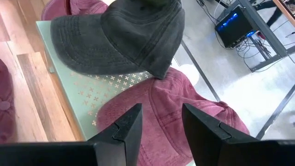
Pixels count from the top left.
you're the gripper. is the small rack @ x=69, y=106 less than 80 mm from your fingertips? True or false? false
